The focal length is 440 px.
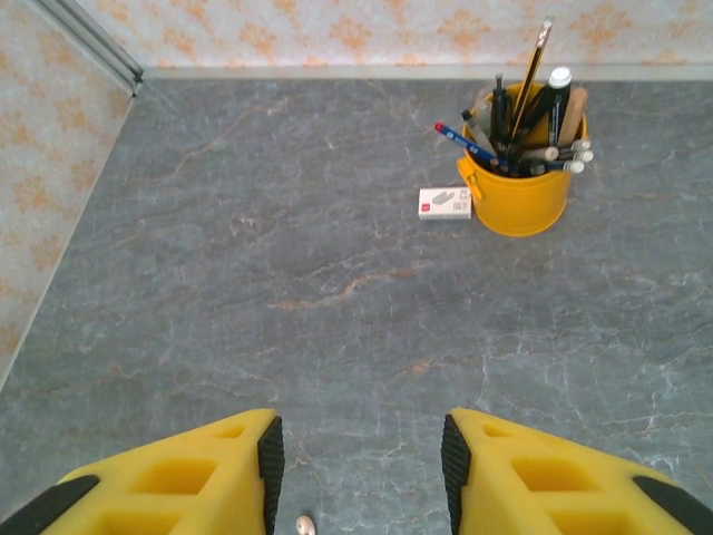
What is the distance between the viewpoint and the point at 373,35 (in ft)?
1.782

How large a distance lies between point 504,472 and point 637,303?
394 mm

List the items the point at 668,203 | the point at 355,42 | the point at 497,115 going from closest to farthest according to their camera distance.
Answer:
the point at 497,115 < the point at 668,203 < the point at 355,42

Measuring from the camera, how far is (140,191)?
0.623 m

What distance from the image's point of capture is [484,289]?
1.415 feet

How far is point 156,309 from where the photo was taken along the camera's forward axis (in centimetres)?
54.4

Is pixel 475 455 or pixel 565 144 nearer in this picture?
pixel 475 455

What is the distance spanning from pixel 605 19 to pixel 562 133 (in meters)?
0.198

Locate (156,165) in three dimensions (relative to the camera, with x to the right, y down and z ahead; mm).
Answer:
(-298, -143, 632)

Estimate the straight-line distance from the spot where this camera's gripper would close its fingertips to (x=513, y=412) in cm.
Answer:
33.8

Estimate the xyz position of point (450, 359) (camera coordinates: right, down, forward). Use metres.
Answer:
(0.086, 0.092, 0.419)

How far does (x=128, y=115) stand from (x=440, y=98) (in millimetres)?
498

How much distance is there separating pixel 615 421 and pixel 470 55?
0.430 metres

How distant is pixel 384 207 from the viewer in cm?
49.4

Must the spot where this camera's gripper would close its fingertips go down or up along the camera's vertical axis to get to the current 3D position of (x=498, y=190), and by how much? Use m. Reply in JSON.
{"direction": "up", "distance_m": 0.097}

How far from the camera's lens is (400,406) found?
418 millimetres

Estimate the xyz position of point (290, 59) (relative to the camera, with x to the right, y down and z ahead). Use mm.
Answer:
(-102, -294, 624)

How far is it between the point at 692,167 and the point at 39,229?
2.793ft

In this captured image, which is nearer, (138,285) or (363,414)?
(363,414)

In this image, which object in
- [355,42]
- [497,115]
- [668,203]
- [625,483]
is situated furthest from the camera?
[355,42]

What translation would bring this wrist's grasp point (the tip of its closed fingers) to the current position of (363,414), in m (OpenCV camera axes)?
(0.002, 0.112, 0.333)

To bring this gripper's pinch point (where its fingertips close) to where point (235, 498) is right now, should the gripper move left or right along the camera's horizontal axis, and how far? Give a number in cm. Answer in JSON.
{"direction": "left", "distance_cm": 1.8}

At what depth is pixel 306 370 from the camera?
0.458 metres

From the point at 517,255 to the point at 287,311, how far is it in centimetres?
25.1

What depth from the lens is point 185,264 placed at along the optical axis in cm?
55.4

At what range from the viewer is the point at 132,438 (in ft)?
1.620

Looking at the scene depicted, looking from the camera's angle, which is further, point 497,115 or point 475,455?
point 497,115
